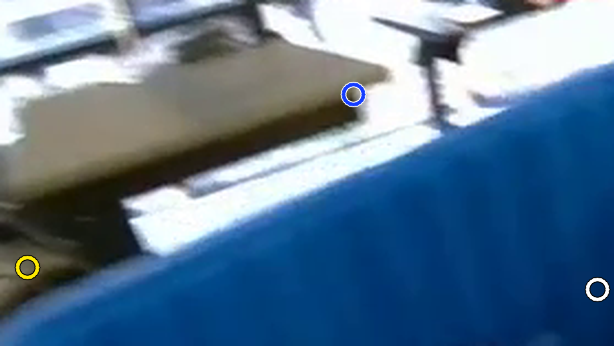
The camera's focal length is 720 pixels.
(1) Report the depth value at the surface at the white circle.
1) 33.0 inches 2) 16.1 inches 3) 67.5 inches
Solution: 2
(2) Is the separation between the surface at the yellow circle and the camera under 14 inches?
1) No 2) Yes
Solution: 1
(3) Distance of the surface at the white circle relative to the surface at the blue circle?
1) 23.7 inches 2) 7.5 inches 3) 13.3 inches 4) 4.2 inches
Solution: 1
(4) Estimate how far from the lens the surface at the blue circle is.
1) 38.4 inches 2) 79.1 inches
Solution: 1
